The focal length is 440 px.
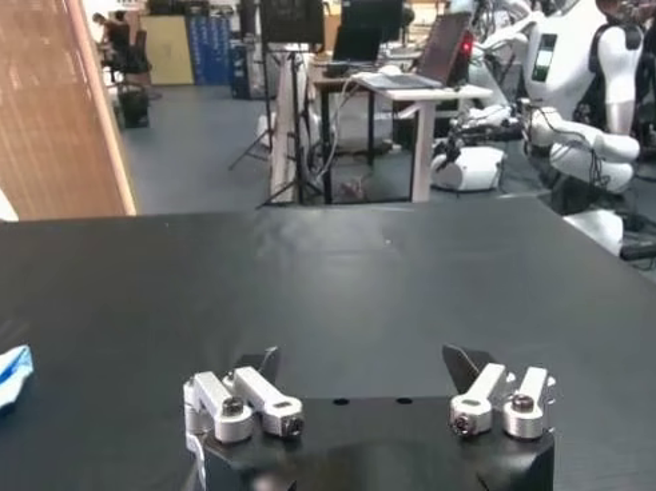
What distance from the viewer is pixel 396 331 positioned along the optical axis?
0.374 m

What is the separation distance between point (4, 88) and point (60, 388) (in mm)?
1764

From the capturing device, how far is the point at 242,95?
5.786 metres

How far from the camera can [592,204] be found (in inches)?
73.06

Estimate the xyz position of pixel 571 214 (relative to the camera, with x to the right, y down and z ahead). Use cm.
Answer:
(106.5, -13.7, 188.4)

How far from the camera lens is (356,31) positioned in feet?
9.491

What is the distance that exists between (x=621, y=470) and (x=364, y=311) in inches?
8.60

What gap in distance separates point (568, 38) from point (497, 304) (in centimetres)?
150.0

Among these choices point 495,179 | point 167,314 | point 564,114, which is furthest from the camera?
point 495,179

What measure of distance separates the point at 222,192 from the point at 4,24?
1.535 meters

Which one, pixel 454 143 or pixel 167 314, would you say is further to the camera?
pixel 454 143

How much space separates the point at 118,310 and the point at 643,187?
3320mm

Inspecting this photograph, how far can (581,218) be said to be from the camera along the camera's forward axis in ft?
5.742

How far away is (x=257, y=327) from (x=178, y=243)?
0.649 ft

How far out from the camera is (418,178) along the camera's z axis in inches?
68.28

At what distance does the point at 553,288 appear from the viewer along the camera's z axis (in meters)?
0.422

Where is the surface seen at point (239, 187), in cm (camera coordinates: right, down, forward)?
(-60.4, -39.8, 305.3)

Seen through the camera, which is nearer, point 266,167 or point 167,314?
point 167,314

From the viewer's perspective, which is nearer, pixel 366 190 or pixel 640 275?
pixel 640 275

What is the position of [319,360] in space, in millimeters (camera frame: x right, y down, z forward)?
(-6, 91, 345)

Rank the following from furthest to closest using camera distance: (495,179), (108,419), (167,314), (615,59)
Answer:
(495,179), (615,59), (167,314), (108,419)

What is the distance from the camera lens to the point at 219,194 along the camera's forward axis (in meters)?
2.962

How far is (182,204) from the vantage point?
2816 mm
